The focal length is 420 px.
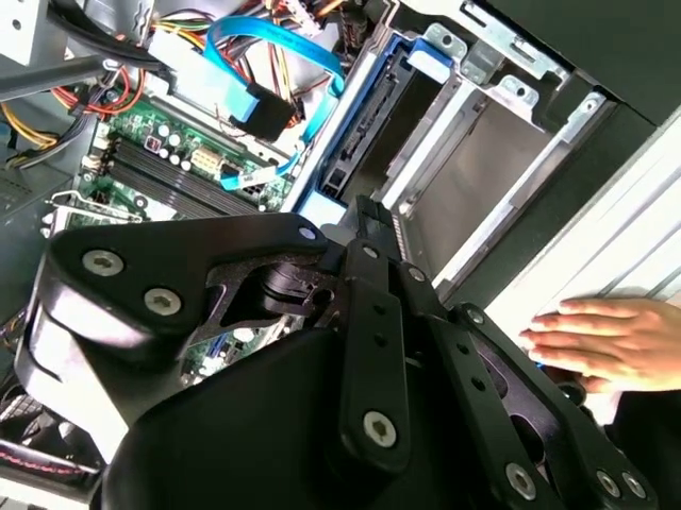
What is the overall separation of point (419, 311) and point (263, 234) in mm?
45

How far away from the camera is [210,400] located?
6.4 centimetres

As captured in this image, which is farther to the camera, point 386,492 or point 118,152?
point 118,152

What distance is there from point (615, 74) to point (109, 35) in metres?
0.253

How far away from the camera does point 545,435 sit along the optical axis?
96 millimetres

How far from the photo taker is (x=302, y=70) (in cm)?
30.7

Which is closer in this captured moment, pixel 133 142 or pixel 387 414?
pixel 387 414

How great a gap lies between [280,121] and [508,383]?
0.320 feet

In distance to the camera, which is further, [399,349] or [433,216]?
[433,216]

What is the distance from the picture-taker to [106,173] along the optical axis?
0.331 metres

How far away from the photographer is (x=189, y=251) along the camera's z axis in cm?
8.6

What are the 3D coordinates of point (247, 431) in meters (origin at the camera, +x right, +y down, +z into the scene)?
(-0.014, 0.027, 0.062)

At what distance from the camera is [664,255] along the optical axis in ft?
1.221

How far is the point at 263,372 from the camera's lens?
2.89 inches

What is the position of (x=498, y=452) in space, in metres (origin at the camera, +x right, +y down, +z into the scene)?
(0.027, 0.034, 0.071)

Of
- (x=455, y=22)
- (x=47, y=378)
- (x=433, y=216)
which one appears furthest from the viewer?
(x=433, y=216)

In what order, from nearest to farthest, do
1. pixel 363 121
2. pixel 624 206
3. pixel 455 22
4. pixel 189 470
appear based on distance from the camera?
pixel 189 470, pixel 455 22, pixel 363 121, pixel 624 206

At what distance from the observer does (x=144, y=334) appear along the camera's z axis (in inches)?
2.60

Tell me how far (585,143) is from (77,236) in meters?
0.169

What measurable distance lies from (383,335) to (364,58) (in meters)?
0.130

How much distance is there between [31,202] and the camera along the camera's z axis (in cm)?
30.7

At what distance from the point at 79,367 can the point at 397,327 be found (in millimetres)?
60

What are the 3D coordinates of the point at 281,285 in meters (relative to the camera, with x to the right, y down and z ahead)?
(-0.015, 0.009, 0.111)
